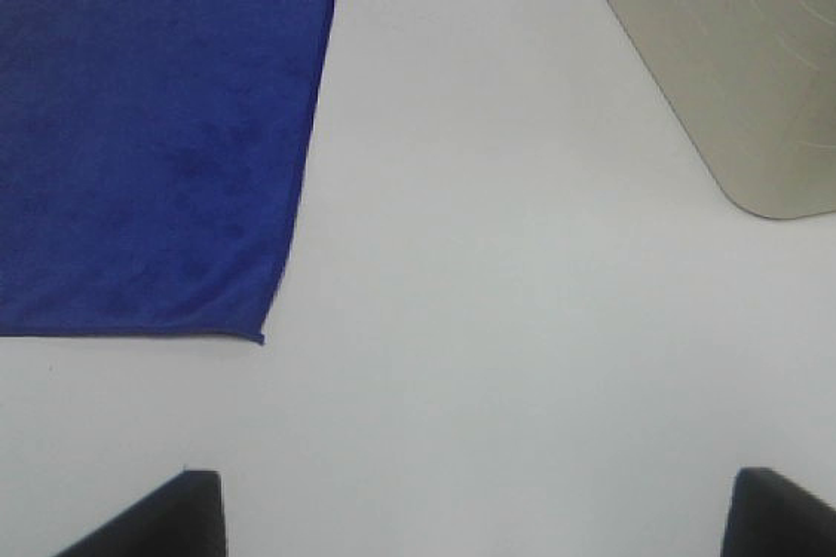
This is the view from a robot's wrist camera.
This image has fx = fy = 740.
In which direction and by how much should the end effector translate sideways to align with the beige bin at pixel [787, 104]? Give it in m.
Right: 0.162 m.
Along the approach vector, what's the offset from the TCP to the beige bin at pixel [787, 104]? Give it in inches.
Around 11.2 in.
